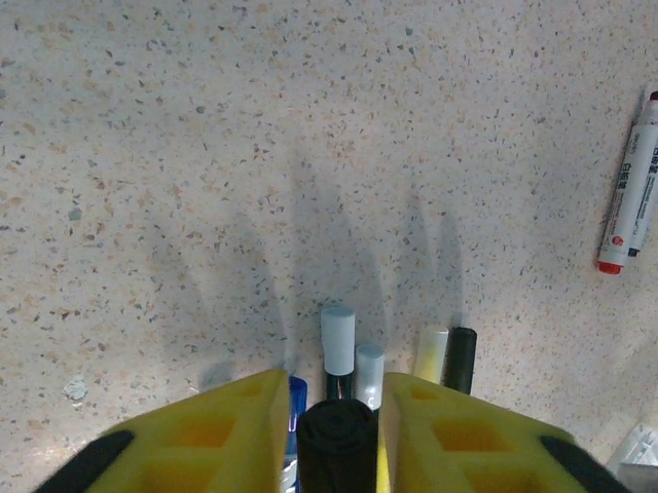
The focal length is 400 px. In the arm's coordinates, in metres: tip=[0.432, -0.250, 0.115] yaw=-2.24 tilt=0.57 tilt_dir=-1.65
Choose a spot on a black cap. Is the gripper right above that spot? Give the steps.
Black cap: pixel (337, 449)
Spot straight below the gripper: (334, 392)
Gap right in the image ≈ -0.005 m
Gap up in the image ≈ -0.004 m
Image right, in the arm's axes = (cos(yaw), sin(yaw)) = (cos(-2.24), sin(-2.24)) = (-0.620, -0.784)
Image up, in the arm's axes = (-sin(yaw), cos(yaw)) = (0.784, -0.620)
Move = gap right × image right + gap up × image up = -0.005 × (-0.620, -0.784) + (-0.004) × (0.784, -0.620) = (0.000, 0.006) m
Goal = tip + move = (0.432, -0.250) + (0.000, 0.006) = (0.432, -0.244) m
Distance to move = √(0.000² + 0.006²) = 0.006 m
Lined up (within 0.02 m)? 0.006 < 0.02, so yes
